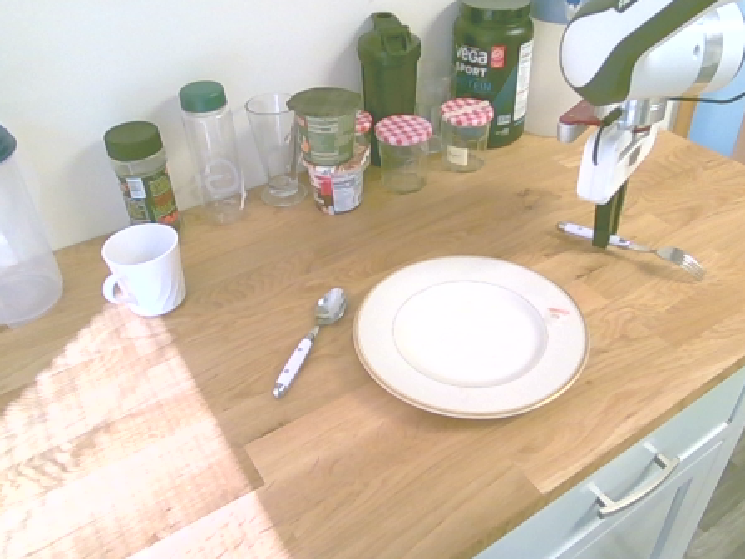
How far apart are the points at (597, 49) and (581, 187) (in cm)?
18.4
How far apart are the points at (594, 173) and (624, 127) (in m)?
0.07
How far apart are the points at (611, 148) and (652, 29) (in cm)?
18.8
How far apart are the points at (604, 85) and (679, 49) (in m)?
0.07
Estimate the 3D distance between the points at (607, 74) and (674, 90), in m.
0.08
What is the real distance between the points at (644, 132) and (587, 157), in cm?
9.1
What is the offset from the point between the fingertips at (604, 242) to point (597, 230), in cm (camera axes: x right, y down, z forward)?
-1.5, -1.4, -2.0
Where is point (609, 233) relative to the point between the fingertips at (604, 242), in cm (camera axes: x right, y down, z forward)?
-0.2, -1.0, -2.7
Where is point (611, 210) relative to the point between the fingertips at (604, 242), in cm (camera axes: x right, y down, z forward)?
-0.7, -3.8, -4.9
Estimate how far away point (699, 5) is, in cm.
49.8
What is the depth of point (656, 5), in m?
0.53
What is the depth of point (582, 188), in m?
0.74
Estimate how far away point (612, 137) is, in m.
0.72
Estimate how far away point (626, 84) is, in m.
0.60
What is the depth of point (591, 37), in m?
0.60
